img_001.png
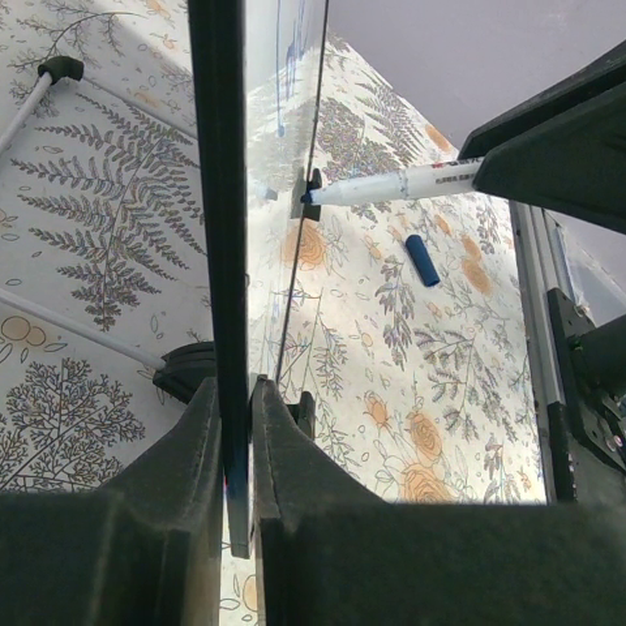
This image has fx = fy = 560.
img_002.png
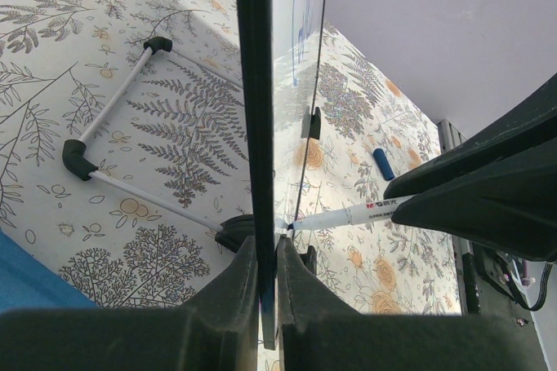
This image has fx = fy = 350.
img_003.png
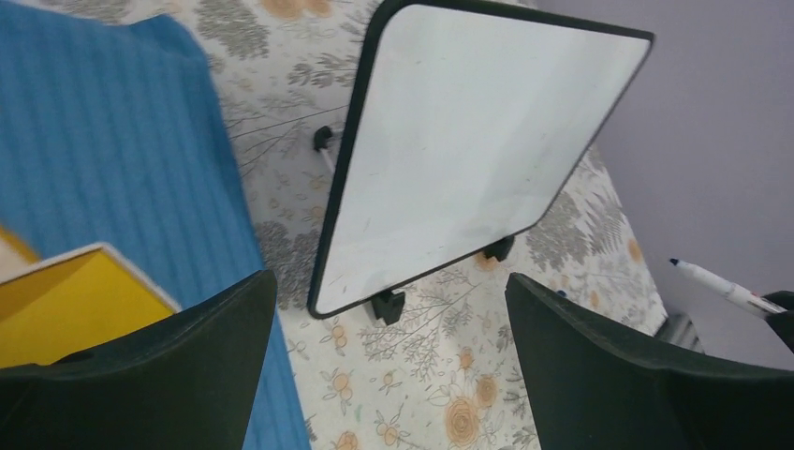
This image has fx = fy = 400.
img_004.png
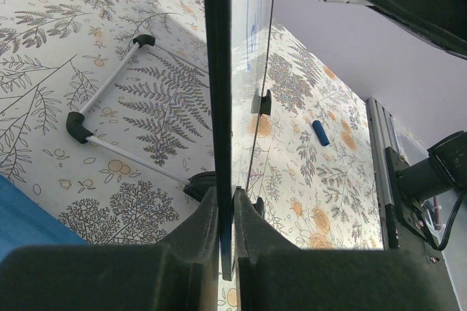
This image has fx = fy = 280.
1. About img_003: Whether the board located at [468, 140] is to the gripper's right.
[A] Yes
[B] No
A
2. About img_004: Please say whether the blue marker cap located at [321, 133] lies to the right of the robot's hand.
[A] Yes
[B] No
A
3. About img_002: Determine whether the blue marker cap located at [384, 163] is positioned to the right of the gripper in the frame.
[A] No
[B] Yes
B
